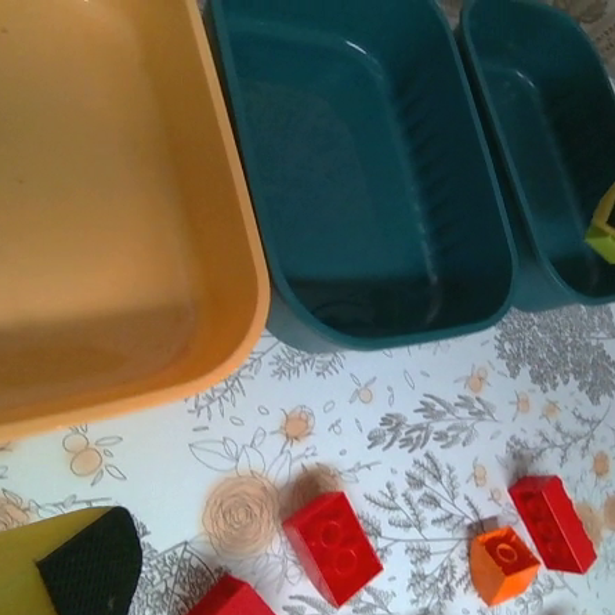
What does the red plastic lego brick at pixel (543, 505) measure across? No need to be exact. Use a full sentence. For the red plastic lego brick at pixel (543, 505), the width is 3 cm.
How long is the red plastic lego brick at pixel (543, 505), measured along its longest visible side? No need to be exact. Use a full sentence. Taking its longest dimension, the red plastic lego brick at pixel (543, 505) measures about 7 cm.
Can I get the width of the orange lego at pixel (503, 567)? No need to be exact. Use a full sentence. The orange lego at pixel (503, 567) measures 4 cm across.
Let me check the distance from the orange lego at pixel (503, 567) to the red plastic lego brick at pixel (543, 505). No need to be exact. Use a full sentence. From the orange lego at pixel (503, 567) to the red plastic lego brick at pixel (543, 505) it is 5 cm.
